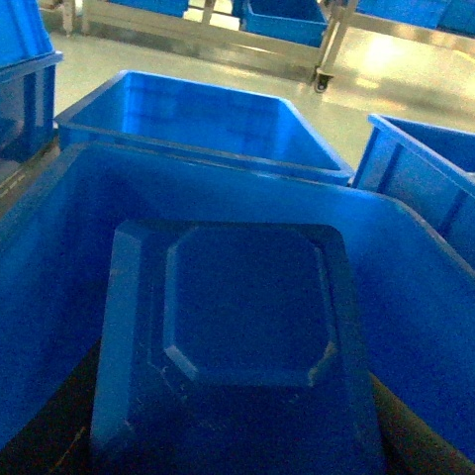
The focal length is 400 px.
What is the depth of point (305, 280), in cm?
7.0
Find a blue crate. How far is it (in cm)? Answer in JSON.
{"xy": [141, 109], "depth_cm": 77.9}
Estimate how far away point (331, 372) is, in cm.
6.3
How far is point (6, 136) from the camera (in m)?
0.590
